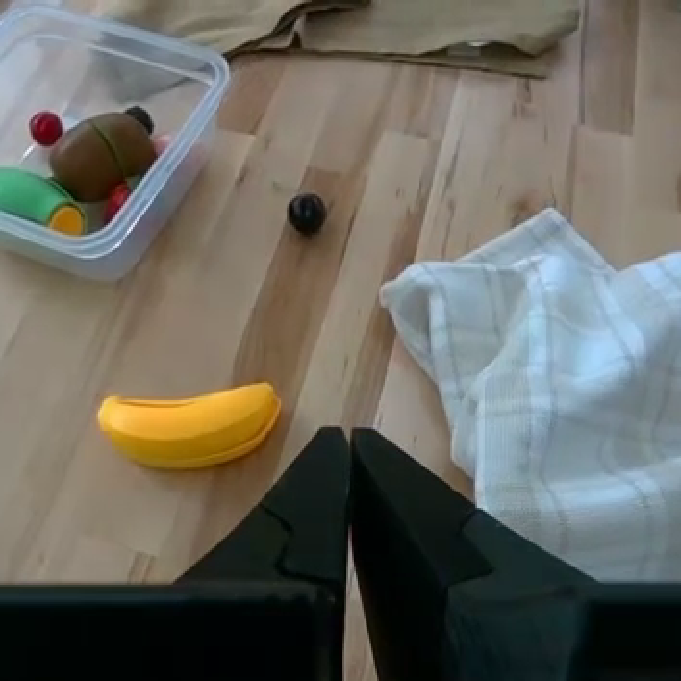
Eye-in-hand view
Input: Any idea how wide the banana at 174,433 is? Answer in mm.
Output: 36 mm
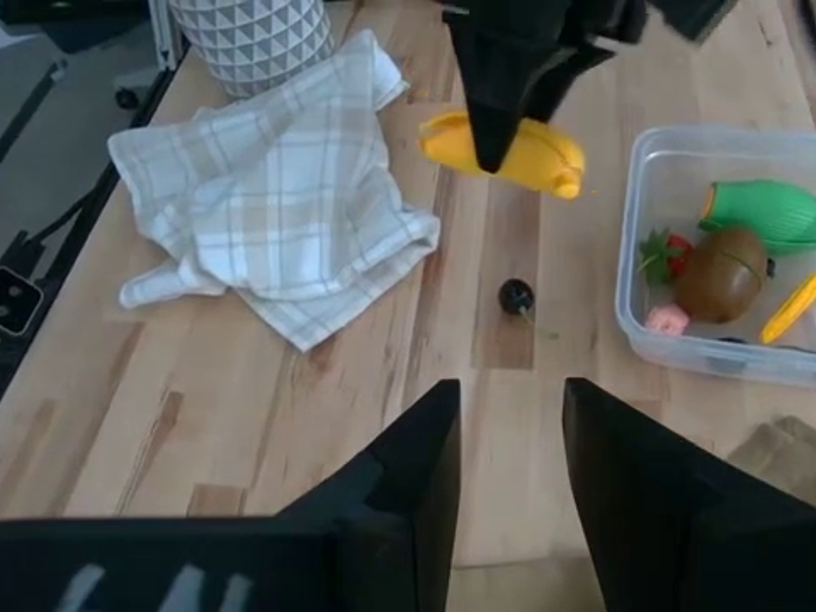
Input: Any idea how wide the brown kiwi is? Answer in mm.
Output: 46 mm
